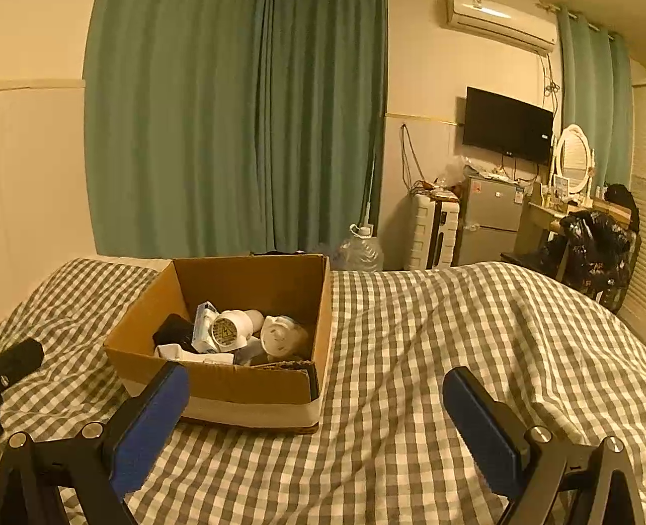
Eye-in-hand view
Who's closer to the camera, the point at <186, 117> or the point at <480, 271>?
Answer: the point at <480, 271>
How far back from the lens is the point at <509, 278>?
Answer: 0.35 m
Depth-wise, which is further back, the point at <146, 215> or the point at <493, 104>?
Answer: the point at <493, 104>
What is the depth value of the point at <474, 149>?
Answer: 1.87 m
the depth at the point at <310, 250>?
Answer: 2.36 m
what's the real distance the point at <310, 250> to the point at <474, 149>
Answer: 1.42 m
